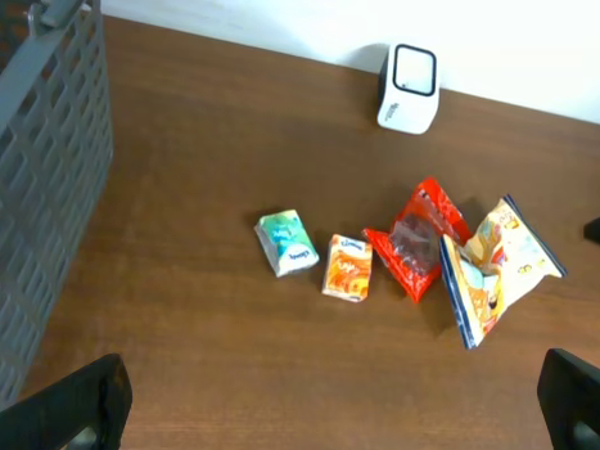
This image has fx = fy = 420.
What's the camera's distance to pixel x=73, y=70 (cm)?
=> roughly 33.2 centimetres
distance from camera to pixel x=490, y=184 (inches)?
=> roughly 25.9 inches
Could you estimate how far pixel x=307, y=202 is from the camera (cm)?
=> roughly 57.3 centimetres
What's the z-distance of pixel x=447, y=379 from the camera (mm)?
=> roughly 480 millimetres
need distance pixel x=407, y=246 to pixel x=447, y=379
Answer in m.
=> roughly 0.167 metres
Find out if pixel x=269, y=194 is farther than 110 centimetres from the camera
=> no
